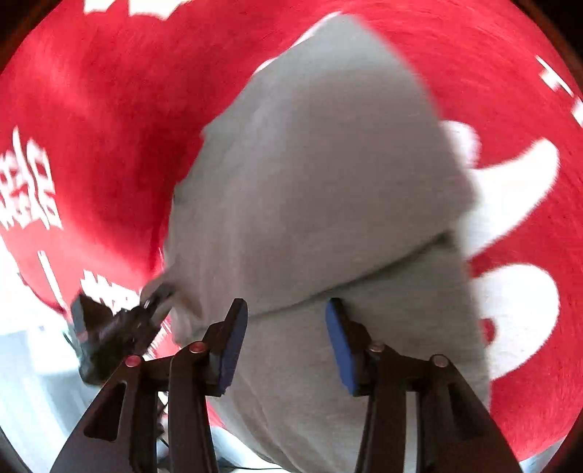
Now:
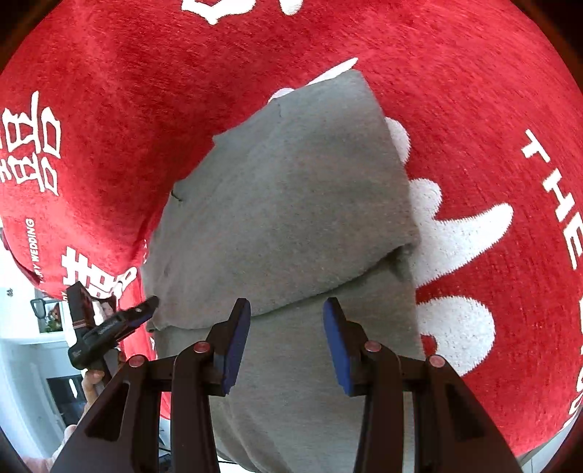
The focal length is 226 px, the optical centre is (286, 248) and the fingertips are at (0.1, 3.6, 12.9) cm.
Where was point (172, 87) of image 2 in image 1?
[145, 88]
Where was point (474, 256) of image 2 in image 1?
[529, 210]
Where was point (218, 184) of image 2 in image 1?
[219, 178]
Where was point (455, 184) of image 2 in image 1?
[485, 122]
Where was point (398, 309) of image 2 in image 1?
[452, 294]
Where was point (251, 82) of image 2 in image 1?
[227, 66]
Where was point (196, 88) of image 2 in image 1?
[170, 84]
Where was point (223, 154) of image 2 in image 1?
[214, 147]
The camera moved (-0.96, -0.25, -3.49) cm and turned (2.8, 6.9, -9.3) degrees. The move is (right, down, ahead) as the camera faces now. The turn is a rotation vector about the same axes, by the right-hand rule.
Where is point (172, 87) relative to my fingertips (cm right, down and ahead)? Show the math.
Same point in image 1: (145, 88)
Lens distortion: too large to triangulate
Depth by eye ≈ 18.4 cm
Right of the camera ≈ -13.2 cm
Down from the camera ≈ -18.6 cm
From the fingertips = (right, down, depth) − fingertips = (-13.2, -18.6, 18.4) − (0.1, 3.6, 12.9) = (-13.3, -22.2, 5.5) cm
Between the fingers? no
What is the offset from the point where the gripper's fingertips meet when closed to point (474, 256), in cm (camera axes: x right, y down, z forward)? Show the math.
Same point in image 1: (529, 210)
Lens distortion: too large to triangulate
Depth by eye ≈ 11.0 cm
Right of the camera ≈ 12.5 cm
Down from the camera ≈ 0.5 cm
From the fingertips = (right, down, depth) − fingertips = (12.5, 0.5, 11.0) − (0.1, 3.6, 12.9) = (12.4, -3.1, -1.9) cm
Between the fingers? no
